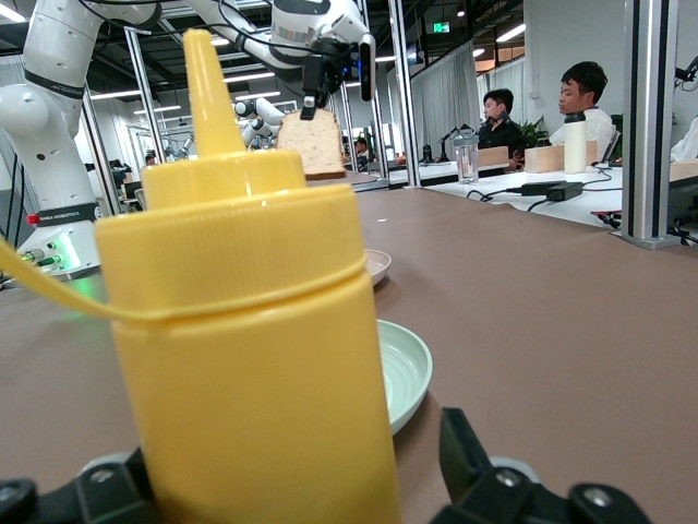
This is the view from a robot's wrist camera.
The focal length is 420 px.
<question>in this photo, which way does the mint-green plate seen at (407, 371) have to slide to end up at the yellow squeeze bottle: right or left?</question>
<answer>Left.</answer>
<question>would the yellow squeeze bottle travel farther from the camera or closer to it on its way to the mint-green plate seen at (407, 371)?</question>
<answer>Farther.</answer>
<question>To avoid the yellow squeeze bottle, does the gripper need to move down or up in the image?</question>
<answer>Down.</answer>
